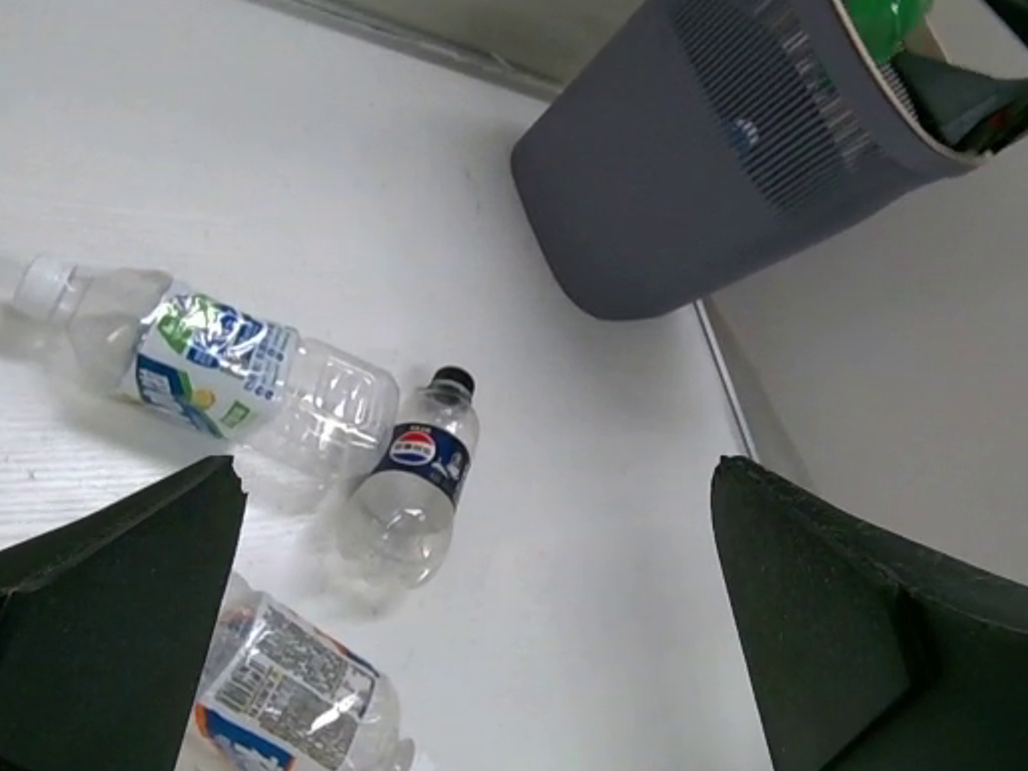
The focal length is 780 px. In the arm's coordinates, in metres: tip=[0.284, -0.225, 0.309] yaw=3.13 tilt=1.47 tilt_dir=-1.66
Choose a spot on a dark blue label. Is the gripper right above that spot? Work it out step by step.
Dark blue label: pixel (430, 454)
Spot straight below the gripper: (82, 700)
Error right in the image ≈ 0.139 m
Error up in the image ≈ 0.145 m
Image right, in the arm's axes = (cos(yaw), sin(yaw)) = (cos(3.13), sin(3.13)) = (-1.000, 0.012)
Image up, in the arm's axes = (-sin(yaw), cos(yaw)) = (-0.012, -1.000)
Move = error right × image right + error up × image up = 0.139 × (-1.000, 0.012) + 0.145 × (-0.012, -1.000) = (-0.141, -0.143) m
Target = tip + move = (0.284, -0.225) + (-0.141, -0.143) = (0.143, -0.368) m
Length of the move = √((-0.141)² + (-0.143)²) = 0.201 m
Lined up (within 0.02 m)? 0.201 ≥ 0.02, so no
